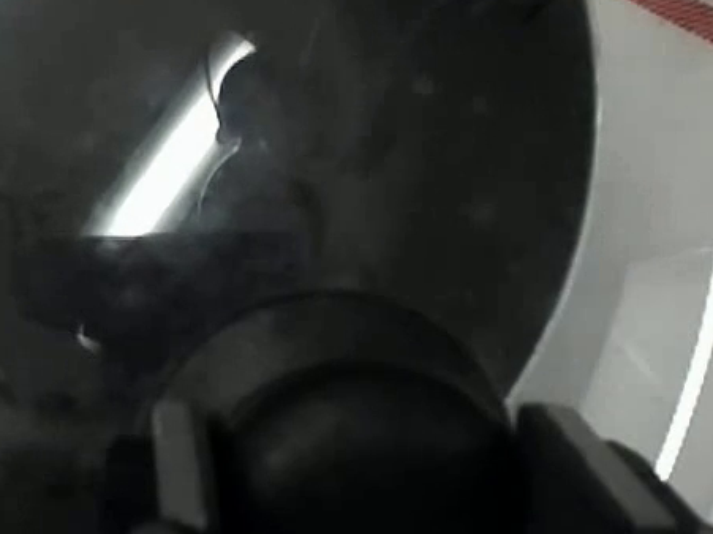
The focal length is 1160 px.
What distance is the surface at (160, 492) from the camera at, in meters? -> About 0.140 meters.
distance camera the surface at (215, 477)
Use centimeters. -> About 15.6 centimeters.
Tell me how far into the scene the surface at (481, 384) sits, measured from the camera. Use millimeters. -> About 171 millimeters.
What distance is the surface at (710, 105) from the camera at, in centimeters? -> About 40.7 centimeters.
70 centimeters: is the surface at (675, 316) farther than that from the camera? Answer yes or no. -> No.
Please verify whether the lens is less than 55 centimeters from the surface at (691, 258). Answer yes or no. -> Yes.
